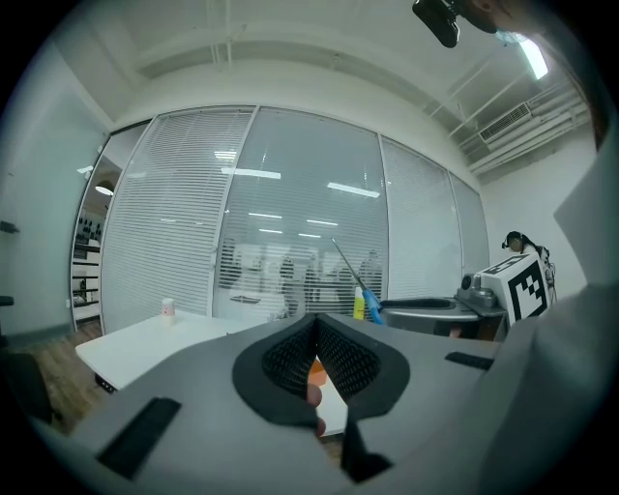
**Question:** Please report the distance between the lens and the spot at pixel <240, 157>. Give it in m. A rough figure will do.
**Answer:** About 0.82 m.

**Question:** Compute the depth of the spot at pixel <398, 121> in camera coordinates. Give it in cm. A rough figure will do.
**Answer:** About 125 cm.

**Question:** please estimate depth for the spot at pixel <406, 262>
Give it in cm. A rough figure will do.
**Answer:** About 97 cm.

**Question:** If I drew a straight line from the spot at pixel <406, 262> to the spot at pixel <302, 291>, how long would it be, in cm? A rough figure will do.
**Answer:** About 79 cm.

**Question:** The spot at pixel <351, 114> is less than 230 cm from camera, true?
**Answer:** Yep.

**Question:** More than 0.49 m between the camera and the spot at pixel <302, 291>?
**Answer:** Yep.

